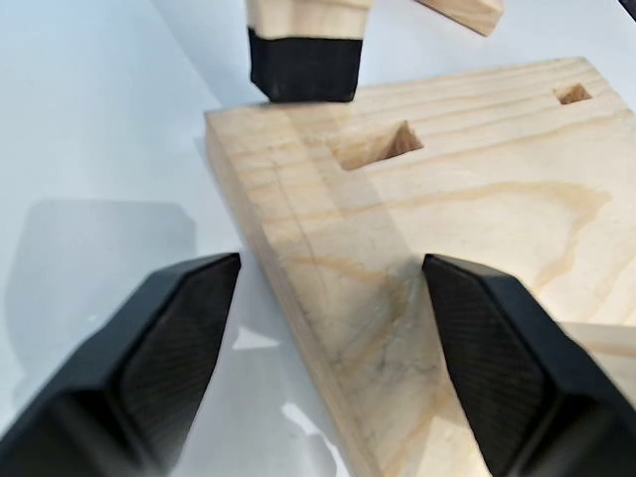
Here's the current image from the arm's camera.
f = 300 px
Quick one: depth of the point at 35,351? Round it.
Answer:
Around 10 centimetres.
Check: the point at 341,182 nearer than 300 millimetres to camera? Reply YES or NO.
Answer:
YES.
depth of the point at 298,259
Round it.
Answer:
Around 10 centimetres.
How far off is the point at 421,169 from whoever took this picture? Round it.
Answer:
Around 12 centimetres.
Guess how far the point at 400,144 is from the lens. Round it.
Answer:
Around 13 centimetres.
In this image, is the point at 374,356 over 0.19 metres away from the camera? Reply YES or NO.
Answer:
NO.
